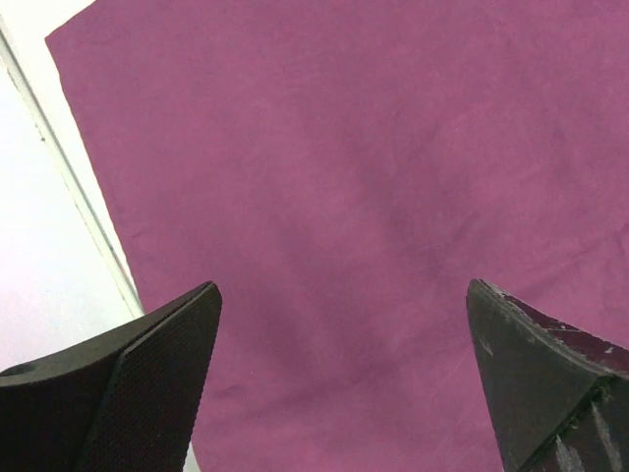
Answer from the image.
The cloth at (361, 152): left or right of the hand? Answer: right
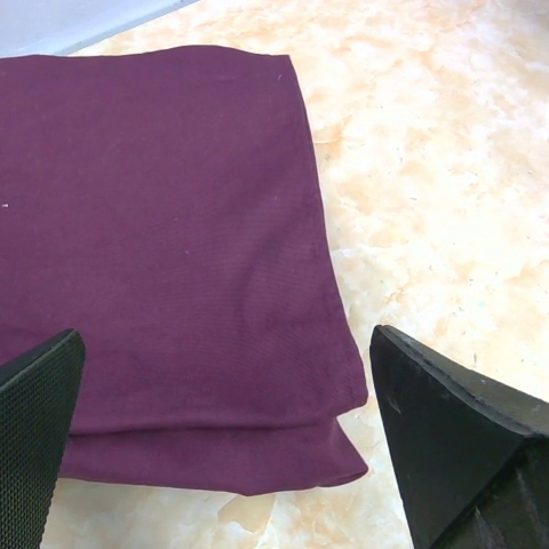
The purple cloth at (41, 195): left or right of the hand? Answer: left
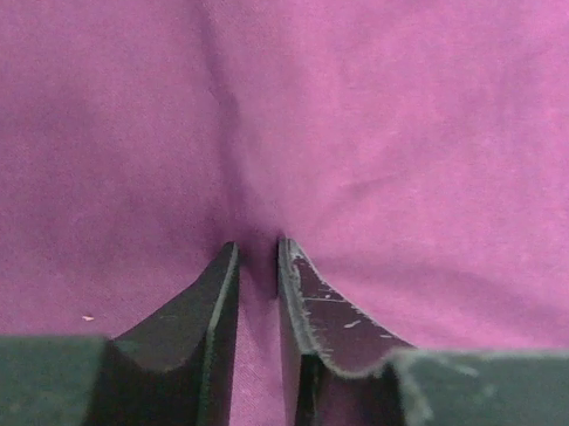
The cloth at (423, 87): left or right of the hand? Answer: right
